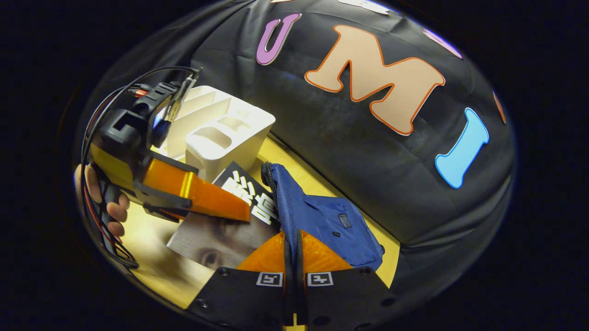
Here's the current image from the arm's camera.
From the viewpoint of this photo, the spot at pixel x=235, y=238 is 5.0in away.
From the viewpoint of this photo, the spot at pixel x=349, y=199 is 22.2in away.
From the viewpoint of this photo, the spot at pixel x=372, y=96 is 12.8in away.
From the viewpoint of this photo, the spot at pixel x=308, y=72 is 14.6in away.
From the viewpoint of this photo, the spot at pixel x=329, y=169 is 21.6in away.
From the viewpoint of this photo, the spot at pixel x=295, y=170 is 22.4in away.
